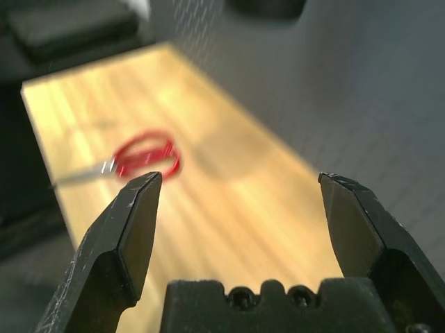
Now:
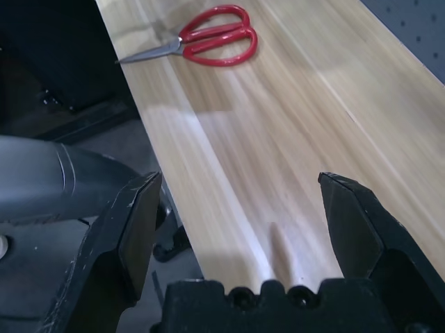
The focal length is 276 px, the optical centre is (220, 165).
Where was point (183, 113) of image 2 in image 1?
hidden
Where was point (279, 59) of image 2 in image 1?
[201, 172]
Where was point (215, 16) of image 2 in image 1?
[144, 140]
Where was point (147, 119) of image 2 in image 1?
[77, 237]
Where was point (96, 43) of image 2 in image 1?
[35, 158]
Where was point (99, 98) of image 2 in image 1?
[34, 210]
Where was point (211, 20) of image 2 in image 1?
[141, 143]
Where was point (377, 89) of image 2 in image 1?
[281, 192]
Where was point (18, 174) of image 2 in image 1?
out of view
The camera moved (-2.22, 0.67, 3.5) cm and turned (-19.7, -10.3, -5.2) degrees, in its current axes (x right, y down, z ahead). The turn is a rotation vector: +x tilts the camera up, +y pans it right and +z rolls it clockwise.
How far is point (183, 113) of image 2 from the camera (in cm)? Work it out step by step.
Match in image 1: hidden, so can't triangulate
Depth ~ 28.7 cm
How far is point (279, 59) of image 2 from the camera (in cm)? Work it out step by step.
Match in image 1: (201, 172)
Lens distortion: small
Without the rotation = (201, 172) rotated by (19.7, 10.3, 5.2) degrees = (255, 74)
Shift in x = 255 - 279 = -24 px
Pixels from centre = 255 - 220 = 35 px
Depth = (focal length * move right - pixels from centre * move ahead) / shift = (276 * (-2.22) - 35 * 3.5) / (-24) = (-612.72 - 122.5) / (-24) = -735.22 / (-24) = 30.6 cm
